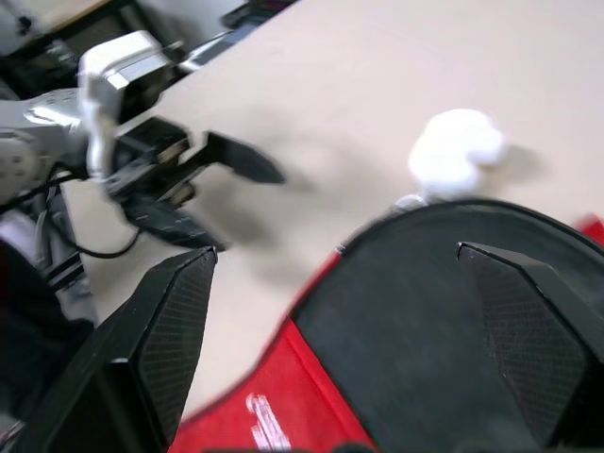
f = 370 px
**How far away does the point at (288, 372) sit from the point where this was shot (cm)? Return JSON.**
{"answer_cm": 21.0}

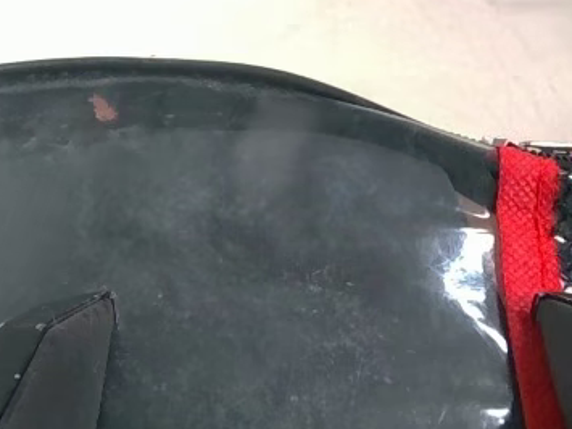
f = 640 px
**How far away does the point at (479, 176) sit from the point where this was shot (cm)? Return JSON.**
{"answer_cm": 12.0}

